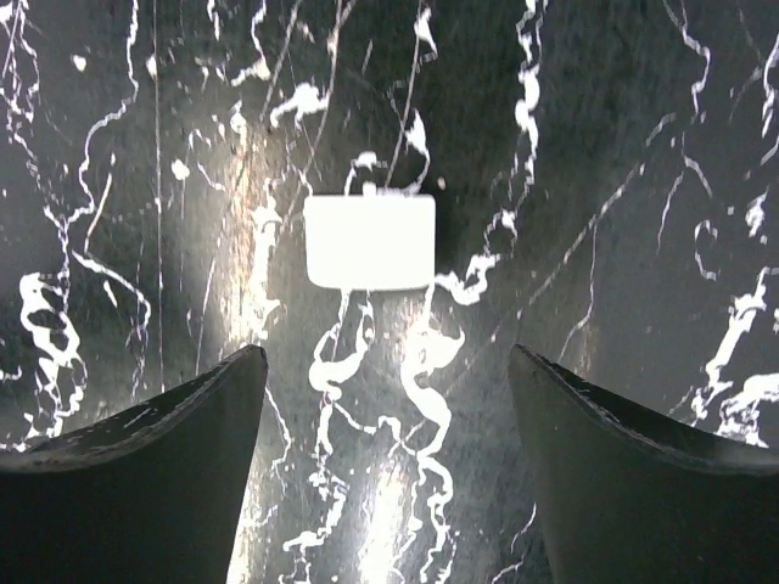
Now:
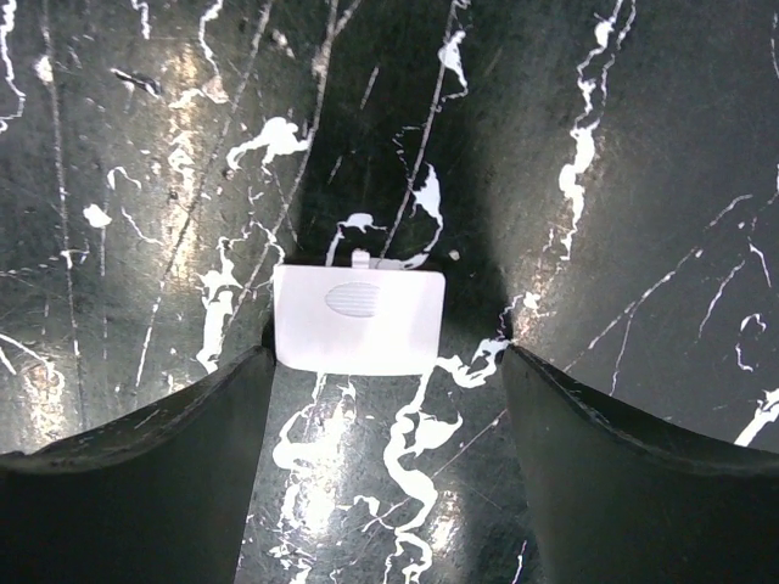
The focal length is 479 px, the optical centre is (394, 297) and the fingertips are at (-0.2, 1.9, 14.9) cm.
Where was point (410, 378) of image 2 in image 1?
[418, 293]
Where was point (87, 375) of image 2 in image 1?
[167, 304]
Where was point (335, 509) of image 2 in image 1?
[363, 432]
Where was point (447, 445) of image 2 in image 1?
[454, 363]
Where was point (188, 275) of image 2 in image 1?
[242, 212]
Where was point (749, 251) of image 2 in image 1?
[685, 165]
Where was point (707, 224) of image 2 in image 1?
[644, 143]
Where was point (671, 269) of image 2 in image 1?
[621, 184]
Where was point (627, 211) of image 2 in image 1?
[575, 137]
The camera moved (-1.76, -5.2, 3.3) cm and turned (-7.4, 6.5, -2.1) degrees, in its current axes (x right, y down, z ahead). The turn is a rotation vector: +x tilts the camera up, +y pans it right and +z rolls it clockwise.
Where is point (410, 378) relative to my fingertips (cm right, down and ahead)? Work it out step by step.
Same point in image 1: (418, 293)
Lens distortion: small
Corrected for the turn = (418, 293) rotated by (7.4, -6.5, 2.1) degrees = (365, 231)
Shift in y = 231 - 378 = -147 px
Pixels from centre = 231 - 297 = -66 px
Depth = (focal length * move down - pixels from centre * move ahead) / shift = (479 * (-5.2) - (-66) * 3.3) / (-147) = (-2490.8 - (-217.8)) / (-147) = -2273 / (-147) = 15.5 cm
Right of the camera = (x - centre x) * depth / focal length = (410 - 394) * 15.5 / 479 = 0.5 cm
Down from the camera = (y - centre y) * depth / focal length = (378 - 297) * 15.5 / 479 = 2.6 cm
From the fingertips = (right, down, depth) - fingertips = (0.5, 2.6, 15.5) - (-0.2, 1.9, 14.9) = (0.7, 0.7, 0.6) cm
Would closing now pinch that exact spot? yes
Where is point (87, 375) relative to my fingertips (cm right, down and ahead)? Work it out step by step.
Same point in image 1: (167, 304)
Lens distortion: small
Corrected for the turn = (167, 304) rotated by (7.4, -6.5, 2.1) degrees = (95, 230)
Shift in y = 230 - 375 = -145 px
Pixels from centre = 230 - 297 = -67 px
Depth = (focal length * move down - pixels from centre * move ahead) / shift = (479 * (-5.2) - (-67) * 3.3) / (-145) = (-2490.8 - (-221.1)) / (-145) = -2269.7 / (-145) = 15.7 cm
Right of the camera = (x - centre x) * depth / focal length = (87 - 394) * 15.7 / 479 = -10.1 cm
Down from the camera = (y - centre y) * depth / focal length = (375 - 297) * 15.7 / 479 = 2.6 cm
From the fingertips = (right, down, depth) - fingertips = (-10.1, 2.6, 15.7) - (-0.2, 1.9, 14.9) = (-9.9, 0.7, 0.8) cm
Would closing now pinch that exact spot? no
